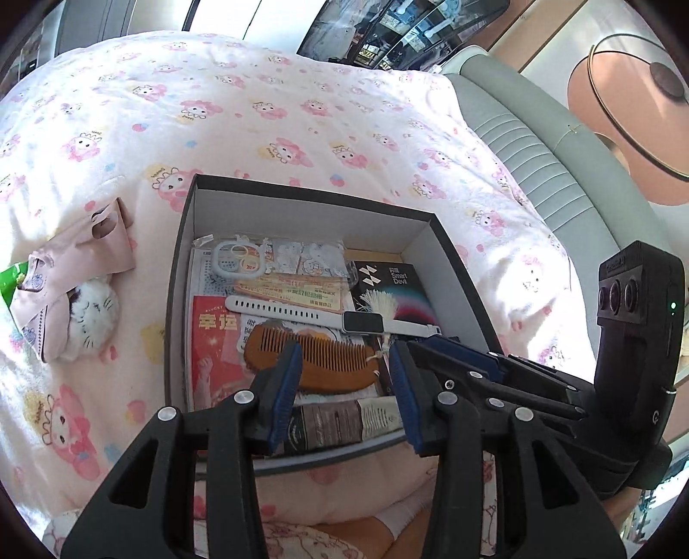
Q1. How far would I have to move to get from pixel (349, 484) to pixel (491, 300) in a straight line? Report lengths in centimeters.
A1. 39.0

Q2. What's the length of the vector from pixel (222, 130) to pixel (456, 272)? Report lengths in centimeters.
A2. 43.7

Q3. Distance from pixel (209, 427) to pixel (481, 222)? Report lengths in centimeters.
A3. 59.7

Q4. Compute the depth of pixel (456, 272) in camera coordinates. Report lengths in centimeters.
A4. 30.5

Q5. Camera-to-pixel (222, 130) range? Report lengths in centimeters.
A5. 37.4

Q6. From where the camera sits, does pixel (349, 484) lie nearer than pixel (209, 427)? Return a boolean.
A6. False

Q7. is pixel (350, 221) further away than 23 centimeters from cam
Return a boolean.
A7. True

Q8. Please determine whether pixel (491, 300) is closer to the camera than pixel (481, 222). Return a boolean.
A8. True

